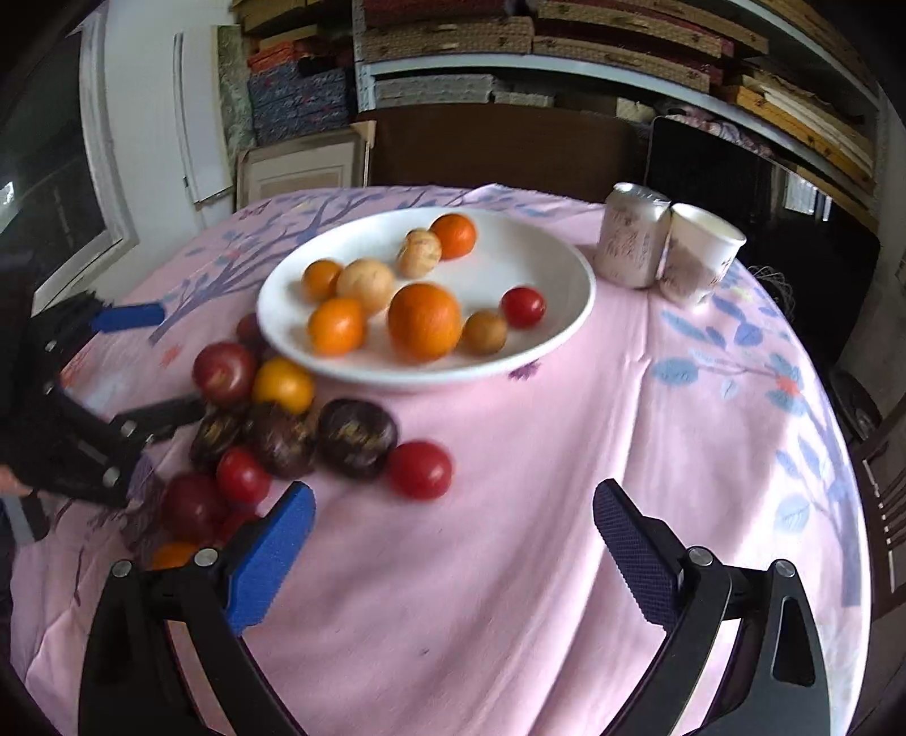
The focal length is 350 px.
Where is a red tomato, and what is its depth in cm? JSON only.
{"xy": [419, 469], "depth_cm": 14.9}
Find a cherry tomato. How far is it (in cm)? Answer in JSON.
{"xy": [524, 307], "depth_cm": 22.1}
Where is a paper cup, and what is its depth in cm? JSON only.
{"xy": [702, 244], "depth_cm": 21.6}
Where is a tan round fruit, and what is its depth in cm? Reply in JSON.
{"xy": [369, 282], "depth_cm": 23.4}
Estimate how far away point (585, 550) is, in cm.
13.8
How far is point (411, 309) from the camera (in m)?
0.187
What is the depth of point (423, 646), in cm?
11.3
